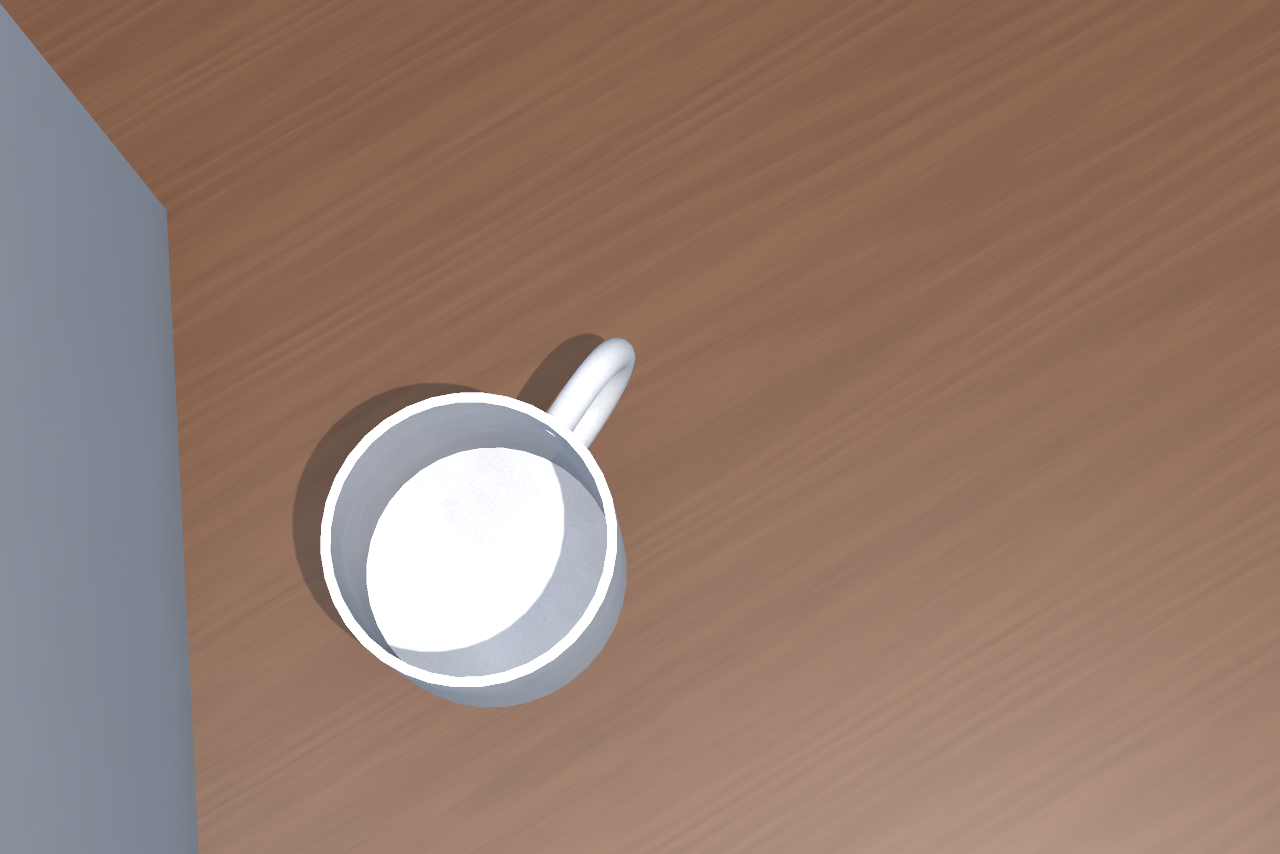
Relative to the camera, is point <139, 217> farther off than point <37, 631>? (Y/N)
Y
is point <415, 460> further away than 33 cm from cam
(Y/N)
Y
Can you tell how far point <534, 493> is from the camera? In cm, please. No need to be exact.
79 cm
depth of the mug at pixel <483, 539>
In cm, please. No need to be exact.
79 cm
How far is point <796, 183> from the mug at pixel <483, 539>? In cm, please. No need to be exact.
16 cm
